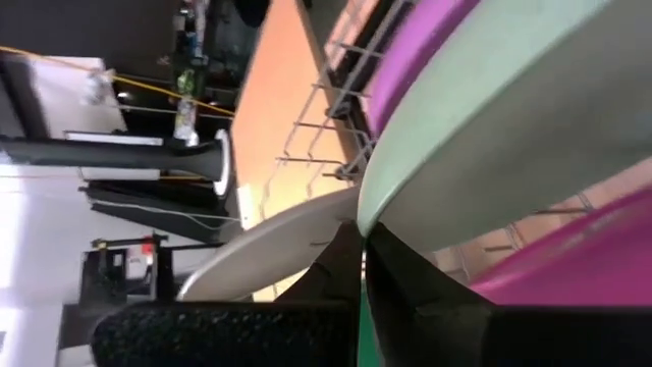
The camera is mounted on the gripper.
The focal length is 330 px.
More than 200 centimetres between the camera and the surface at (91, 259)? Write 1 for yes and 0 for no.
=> 1
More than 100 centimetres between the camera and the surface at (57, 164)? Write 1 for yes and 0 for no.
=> 1
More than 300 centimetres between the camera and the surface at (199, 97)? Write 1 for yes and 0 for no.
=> 0
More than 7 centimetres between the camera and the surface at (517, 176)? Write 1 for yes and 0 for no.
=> 1
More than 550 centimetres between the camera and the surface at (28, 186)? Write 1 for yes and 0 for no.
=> 0
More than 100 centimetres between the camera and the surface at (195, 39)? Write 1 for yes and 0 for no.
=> 1
